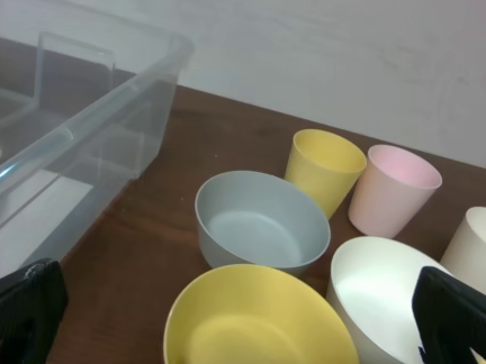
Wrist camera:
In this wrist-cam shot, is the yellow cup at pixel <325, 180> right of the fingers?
Yep.
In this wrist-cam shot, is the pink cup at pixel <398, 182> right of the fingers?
Yep.
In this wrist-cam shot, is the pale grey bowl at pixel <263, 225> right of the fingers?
Yep.
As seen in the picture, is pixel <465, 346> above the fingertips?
Nope.
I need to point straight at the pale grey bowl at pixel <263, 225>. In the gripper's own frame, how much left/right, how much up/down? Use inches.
Shift 1.1 inches right and 5.5 inches down.
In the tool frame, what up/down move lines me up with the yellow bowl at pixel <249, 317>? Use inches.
The gripper should go 5.8 inches down.
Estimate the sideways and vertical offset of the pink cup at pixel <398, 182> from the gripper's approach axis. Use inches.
The sideways and vertical offset from the gripper's axis to the pink cup at pixel <398, 182> is 6.0 inches right and 3.5 inches down.
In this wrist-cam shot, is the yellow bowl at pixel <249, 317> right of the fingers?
Yep.
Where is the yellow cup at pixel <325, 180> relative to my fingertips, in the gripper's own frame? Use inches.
Go 3.3 inches right, 3.5 inches down and 9.1 inches forward.
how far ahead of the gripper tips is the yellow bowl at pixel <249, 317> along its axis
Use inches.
That'd be 5.0 inches.
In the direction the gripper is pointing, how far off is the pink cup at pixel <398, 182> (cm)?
Approx. 23.1 centimetres.
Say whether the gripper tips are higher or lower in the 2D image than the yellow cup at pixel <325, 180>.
In the 2D image, the gripper tips appear lower than the yellow cup at pixel <325, 180>.
